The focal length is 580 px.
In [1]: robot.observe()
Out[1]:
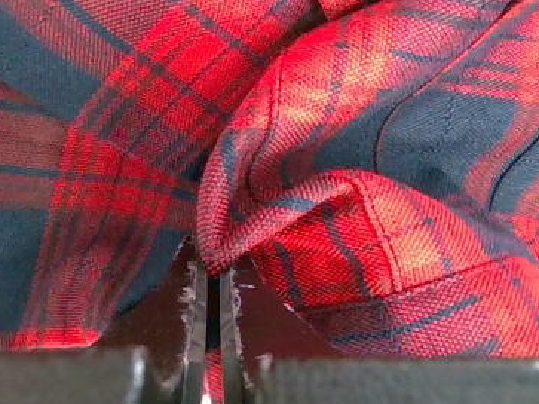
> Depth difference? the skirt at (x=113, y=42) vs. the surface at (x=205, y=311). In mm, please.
42 millimetres
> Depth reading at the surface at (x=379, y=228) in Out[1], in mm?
120 millimetres
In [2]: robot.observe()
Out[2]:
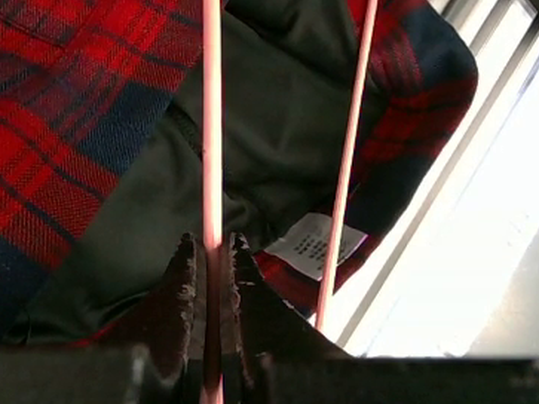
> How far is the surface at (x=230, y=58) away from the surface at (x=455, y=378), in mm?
228 millimetres
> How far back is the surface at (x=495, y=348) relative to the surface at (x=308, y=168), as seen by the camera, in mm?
121 millimetres
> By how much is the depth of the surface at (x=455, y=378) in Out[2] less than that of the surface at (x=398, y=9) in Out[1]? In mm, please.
95 millimetres
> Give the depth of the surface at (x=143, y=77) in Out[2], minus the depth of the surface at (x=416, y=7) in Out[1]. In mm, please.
57 millimetres
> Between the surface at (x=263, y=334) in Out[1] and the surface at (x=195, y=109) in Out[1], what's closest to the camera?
the surface at (x=263, y=334) in Out[1]
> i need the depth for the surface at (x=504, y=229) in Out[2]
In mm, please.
383 millimetres
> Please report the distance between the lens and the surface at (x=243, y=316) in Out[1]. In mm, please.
91 millimetres
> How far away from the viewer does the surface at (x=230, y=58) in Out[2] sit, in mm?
250 millimetres
